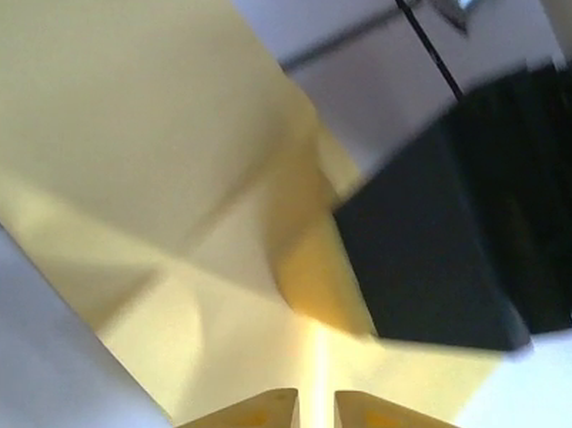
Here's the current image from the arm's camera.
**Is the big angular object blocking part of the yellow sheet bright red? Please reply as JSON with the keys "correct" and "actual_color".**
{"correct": false, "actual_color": "black"}

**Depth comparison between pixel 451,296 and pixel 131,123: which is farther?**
It would be pixel 131,123.

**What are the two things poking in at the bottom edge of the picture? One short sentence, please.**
They look like the tips of the gripper's two fingers.

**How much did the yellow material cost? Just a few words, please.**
Can't tell from a photo.

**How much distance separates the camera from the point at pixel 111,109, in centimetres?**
Its depth is about 16.7 cm.

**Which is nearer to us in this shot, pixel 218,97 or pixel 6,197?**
Pretty sure it's pixel 6,197.

